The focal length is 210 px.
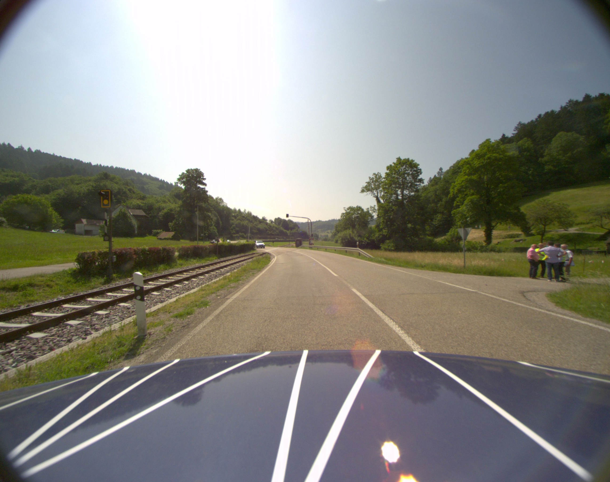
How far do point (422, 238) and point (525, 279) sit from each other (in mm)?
30391

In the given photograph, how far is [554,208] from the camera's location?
4367 centimetres

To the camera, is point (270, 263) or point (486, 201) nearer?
point (270, 263)

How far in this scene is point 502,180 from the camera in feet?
127

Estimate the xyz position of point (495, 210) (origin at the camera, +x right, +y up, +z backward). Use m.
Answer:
(34.40, 5.96, -38.90)

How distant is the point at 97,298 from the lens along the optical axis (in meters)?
7.08

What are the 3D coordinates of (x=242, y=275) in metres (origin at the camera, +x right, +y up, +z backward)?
(-3.31, -1.64, -11.08)

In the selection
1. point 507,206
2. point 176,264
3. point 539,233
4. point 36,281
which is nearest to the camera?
point 36,281

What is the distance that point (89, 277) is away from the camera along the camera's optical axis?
991 cm

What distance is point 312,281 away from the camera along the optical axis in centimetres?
907

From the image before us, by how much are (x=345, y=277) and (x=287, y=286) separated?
264 centimetres

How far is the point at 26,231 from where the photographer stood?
5644 centimetres

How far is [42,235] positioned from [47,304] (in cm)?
7608

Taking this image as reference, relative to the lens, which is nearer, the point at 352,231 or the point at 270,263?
the point at 270,263

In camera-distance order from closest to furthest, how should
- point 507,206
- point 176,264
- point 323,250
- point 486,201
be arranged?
point 176,264 < point 323,250 < point 486,201 < point 507,206

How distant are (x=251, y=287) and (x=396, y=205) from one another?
38.1 m

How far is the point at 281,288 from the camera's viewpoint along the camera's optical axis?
7667 millimetres

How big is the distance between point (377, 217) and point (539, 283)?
42.9m

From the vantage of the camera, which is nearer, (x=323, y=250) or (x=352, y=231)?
(x=323, y=250)

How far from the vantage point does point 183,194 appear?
78.9 m

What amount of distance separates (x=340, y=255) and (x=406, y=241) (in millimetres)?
25572

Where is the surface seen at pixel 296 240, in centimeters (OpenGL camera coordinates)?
(-253, 65, -5758)

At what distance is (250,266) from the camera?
13879 millimetres
